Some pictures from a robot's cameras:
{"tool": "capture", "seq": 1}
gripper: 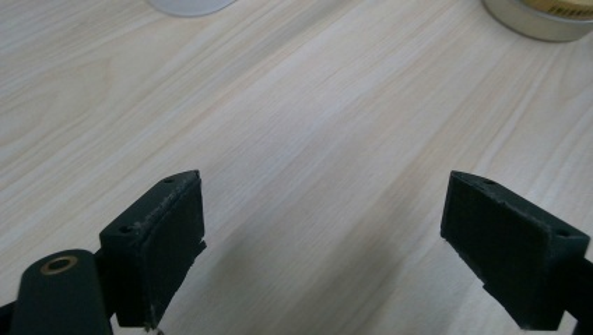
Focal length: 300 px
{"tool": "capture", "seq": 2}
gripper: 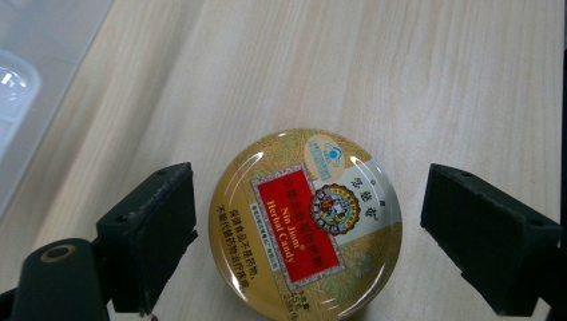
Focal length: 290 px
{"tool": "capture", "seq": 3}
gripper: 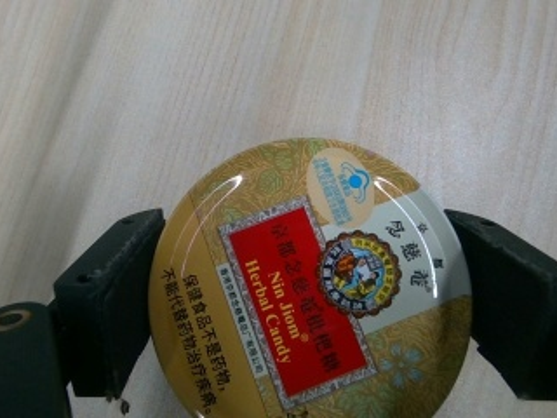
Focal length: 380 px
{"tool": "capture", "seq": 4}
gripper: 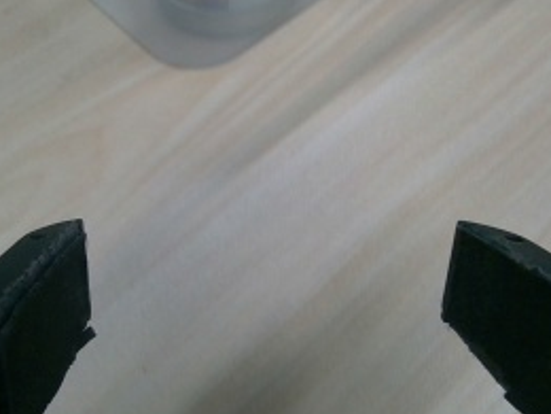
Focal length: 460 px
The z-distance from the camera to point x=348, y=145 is 0.186 m.
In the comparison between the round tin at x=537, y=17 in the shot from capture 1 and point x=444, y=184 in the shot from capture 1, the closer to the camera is point x=444, y=184 in the shot from capture 1.
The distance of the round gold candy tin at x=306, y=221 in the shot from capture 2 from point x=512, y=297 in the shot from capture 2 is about 0.059 m.
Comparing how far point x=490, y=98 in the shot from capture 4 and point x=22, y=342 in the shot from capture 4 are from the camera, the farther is point x=490, y=98 in the shot from capture 4.
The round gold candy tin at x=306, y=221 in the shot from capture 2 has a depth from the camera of 0.105 m.
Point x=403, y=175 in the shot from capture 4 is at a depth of 0.180 m.
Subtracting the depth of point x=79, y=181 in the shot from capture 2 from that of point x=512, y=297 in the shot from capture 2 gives -0.066 m.
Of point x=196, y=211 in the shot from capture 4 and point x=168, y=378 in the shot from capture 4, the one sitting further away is point x=196, y=211 in the shot from capture 4.
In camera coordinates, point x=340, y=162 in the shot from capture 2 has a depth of 0.110 m.
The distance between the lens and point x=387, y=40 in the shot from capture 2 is 0.151 m.
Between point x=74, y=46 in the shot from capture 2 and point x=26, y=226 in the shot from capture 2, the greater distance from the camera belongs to point x=74, y=46 in the shot from capture 2.
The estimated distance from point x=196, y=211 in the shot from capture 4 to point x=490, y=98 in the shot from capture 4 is 0.128 m.
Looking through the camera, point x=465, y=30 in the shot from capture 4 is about 0.213 m away.
